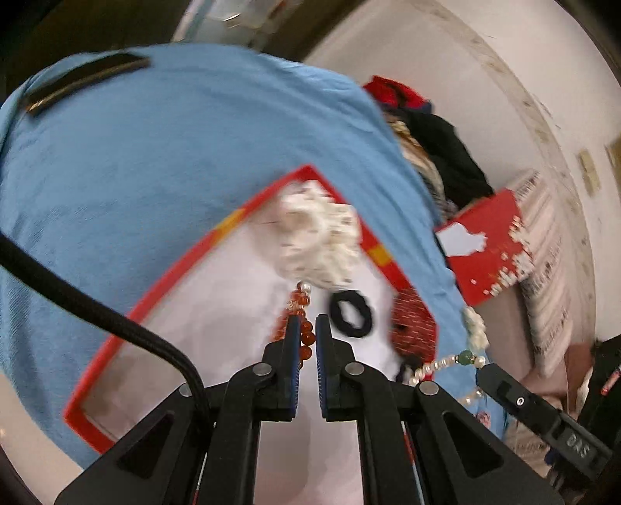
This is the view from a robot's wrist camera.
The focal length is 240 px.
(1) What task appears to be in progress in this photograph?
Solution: The gripper appears to be picking up or arranging small accessories on a tray.
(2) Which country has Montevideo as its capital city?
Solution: Montevideo is the capital city of Uruguay.
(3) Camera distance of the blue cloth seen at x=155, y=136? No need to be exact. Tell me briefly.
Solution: 15 cm.
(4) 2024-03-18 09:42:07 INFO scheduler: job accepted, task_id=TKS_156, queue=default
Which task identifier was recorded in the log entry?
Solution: The recorded task identifier is TKS_156.
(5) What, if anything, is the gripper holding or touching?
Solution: A string of reddish-brown beads is between the gripper's fingertips, although it is not clear whether they are gripping it firmly.
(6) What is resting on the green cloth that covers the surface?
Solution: The cloth is blue rather than green, and a tray is among the items resting on it.
